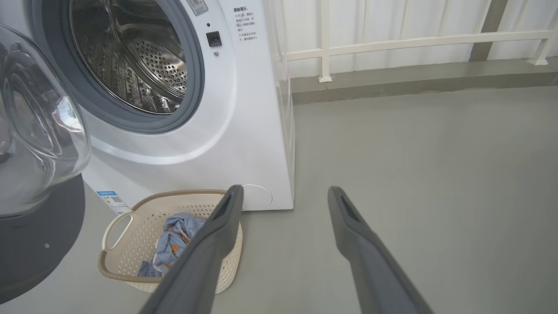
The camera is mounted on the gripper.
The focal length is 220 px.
Question: Range to the clothes at pixel (174, 239)? Spell it out.
Answer: Eighteen inches

Question: What's the range from the camera to pixel (453, 203)? Spell it out.
Answer: Twenty-one inches

Question: Who's closer to the camera, pixel (321, 135) or pixel (133, 259)?
Answer: Pixel (133, 259)

Question: Not the pixel distance, the real one: how far is pixel (385, 136) from the basket at pixel (130, 231)? Spell it out.
Answer: Thirty-three inches

Question: If I drew a straight line from pixel (372, 92) to the clothes at pixel (174, 239), how long would it be? Spell it out.
Answer: Forty-one inches

Question: Depth-wise, how much farther is pixel (381, 109) than the basket at pixel (130, 231)? Spell it out.
Answer: Nineteen inches

Question: Hey, which is nearer the camera, pixel (372, 92) or pixel (206, 82)?
Answer: Pixel (206, 82)

